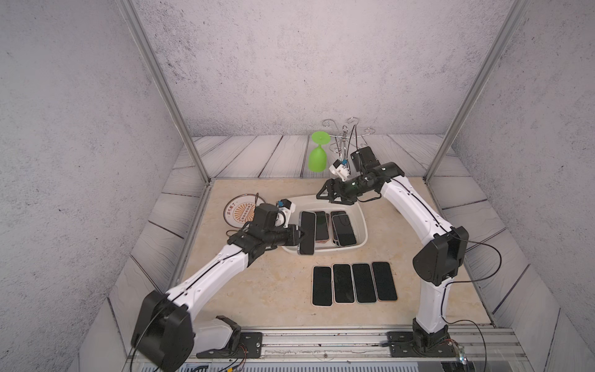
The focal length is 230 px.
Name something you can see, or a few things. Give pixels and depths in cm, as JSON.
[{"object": "aluminium rail front frame", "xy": [475, 349], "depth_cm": 75.8}]
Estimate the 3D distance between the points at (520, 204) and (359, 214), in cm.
52.2
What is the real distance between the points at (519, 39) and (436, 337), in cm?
93.7
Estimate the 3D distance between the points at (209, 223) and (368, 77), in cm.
90.6
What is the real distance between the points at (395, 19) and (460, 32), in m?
0.228
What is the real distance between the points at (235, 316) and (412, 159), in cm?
106.1
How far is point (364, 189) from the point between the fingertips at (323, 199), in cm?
16.5
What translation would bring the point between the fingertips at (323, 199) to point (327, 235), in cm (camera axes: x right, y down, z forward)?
3.1, 15.1, 16.3
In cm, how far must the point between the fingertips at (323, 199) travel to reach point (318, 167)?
22.8
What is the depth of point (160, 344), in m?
0.415
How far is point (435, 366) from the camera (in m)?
0.711
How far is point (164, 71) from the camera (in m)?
0.864
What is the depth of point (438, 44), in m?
0.807
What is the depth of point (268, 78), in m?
0.894
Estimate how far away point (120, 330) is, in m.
0.696
